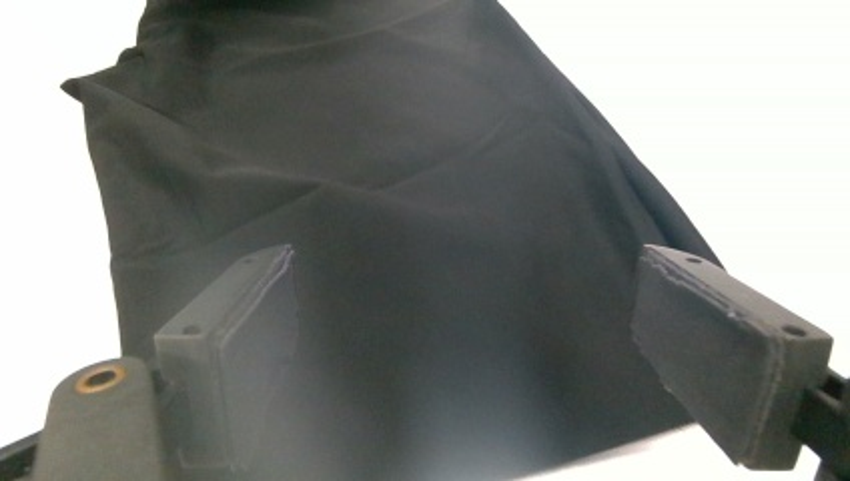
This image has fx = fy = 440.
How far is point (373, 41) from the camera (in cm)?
22.9
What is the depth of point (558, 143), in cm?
17.7
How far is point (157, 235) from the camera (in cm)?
16.8
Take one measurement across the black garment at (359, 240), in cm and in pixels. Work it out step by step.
True size: about 22.4 cm
Edge pixels: (111, 240), (702, 240)
Apparent size = 702 - 111 = 591 px
